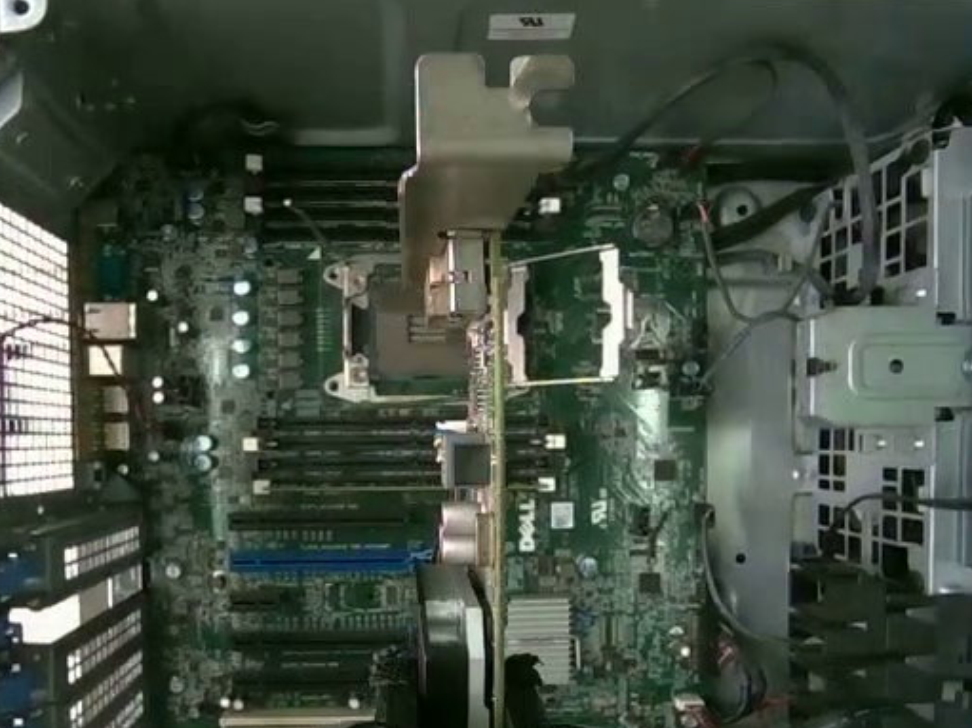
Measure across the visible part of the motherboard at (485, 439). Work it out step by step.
True size ~ 30.7 cm
Edges: (85, 451), (703, 433)
Apparent size = sqrt((703 - 85)**2 + (451 - 433)**2) = 618 px
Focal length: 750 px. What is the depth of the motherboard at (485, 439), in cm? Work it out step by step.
Depth = focal length * true size / apparent size = 750 * 30.7 / 618 = 37.3 cm
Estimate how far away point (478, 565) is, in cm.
15.1
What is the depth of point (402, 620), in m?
0.383
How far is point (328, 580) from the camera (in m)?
0.381
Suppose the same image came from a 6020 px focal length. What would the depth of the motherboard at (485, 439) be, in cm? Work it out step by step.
Depth = focal length * true size / apparent size = 6020 * 30.7 / 618 = 299.1 cm
